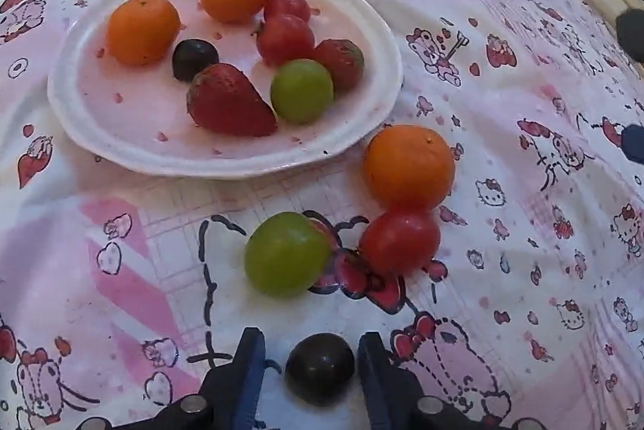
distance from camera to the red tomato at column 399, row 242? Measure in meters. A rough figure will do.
Approx. 0.13 m

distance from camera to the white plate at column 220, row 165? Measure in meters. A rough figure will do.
Approx. 0.13 m

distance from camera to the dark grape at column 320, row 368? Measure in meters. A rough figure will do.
Approx. 0.11 m

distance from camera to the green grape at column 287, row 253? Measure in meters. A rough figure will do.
Approx. 0.12 m

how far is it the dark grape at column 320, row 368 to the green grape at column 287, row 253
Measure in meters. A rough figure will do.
Approx. 0.04 m

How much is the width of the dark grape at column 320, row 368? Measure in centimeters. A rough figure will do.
Approx. 2 cm

